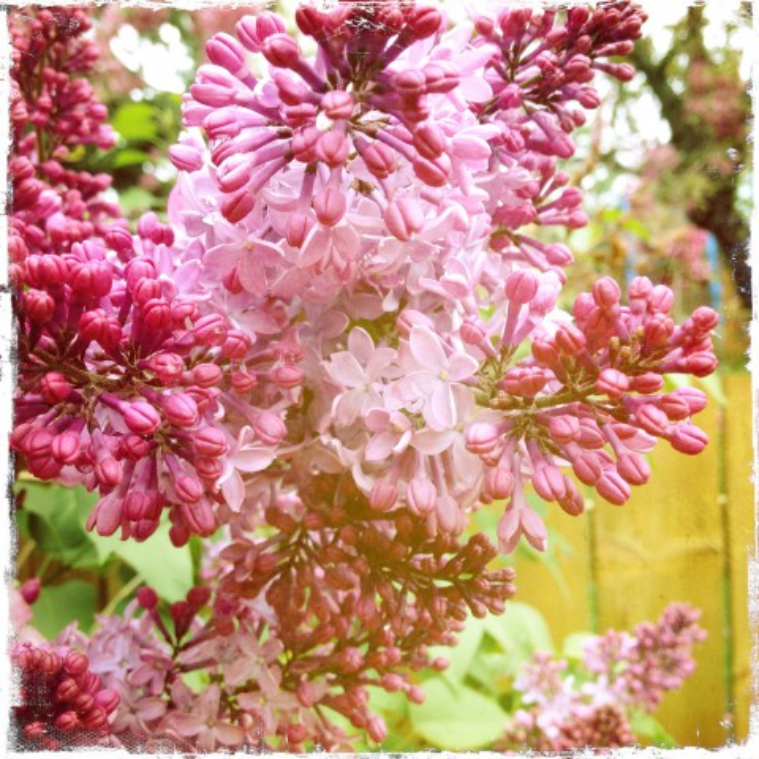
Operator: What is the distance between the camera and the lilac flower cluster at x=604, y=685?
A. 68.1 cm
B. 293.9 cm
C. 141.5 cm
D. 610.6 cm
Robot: A
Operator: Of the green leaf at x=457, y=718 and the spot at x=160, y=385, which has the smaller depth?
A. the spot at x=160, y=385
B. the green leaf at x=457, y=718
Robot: A
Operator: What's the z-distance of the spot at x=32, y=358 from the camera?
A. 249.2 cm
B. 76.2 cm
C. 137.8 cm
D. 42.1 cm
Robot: D
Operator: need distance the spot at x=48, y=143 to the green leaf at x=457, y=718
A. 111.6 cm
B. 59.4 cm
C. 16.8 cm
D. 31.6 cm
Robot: D
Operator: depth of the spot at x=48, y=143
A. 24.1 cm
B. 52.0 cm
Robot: B
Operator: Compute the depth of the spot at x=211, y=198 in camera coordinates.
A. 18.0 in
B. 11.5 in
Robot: A
